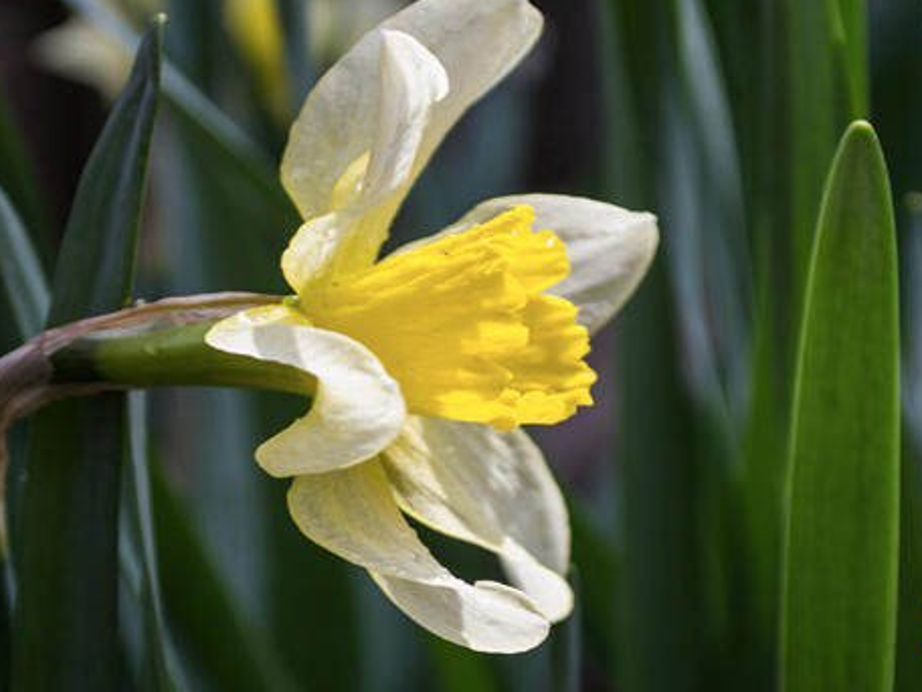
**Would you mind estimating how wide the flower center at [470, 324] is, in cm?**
2.7 cm

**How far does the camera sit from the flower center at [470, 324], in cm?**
29.3 cm

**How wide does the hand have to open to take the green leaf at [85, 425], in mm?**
11 mm

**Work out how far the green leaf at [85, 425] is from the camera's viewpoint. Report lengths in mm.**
290 mm

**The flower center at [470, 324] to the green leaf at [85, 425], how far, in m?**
0.049 m

